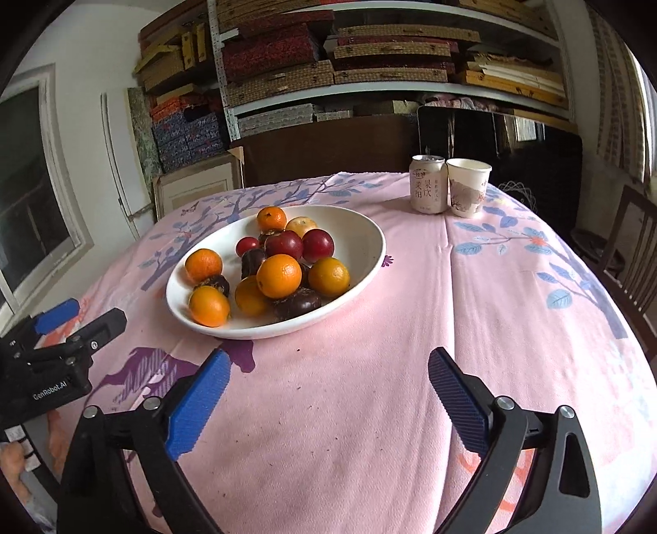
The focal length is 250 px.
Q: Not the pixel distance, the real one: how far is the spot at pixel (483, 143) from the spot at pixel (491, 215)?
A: approximately 82.8 centimetres
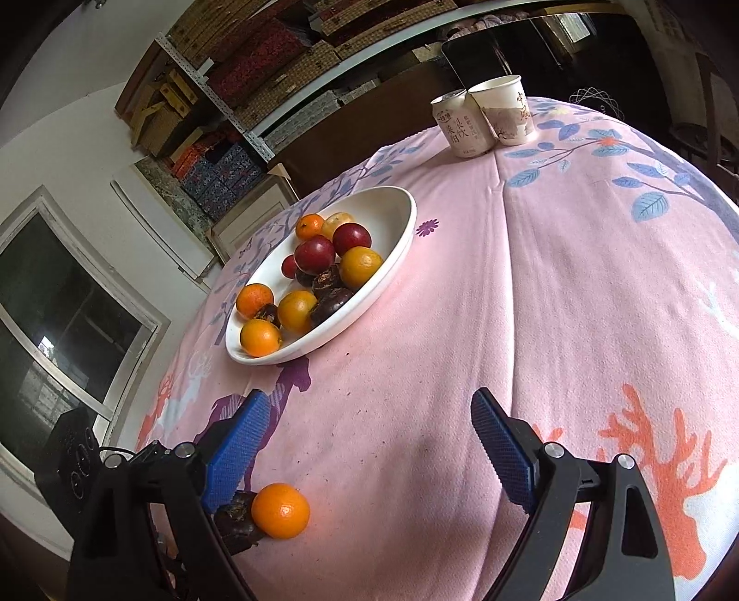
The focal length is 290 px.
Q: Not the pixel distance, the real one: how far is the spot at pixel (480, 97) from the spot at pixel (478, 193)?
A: approximately 13.7 centimetres
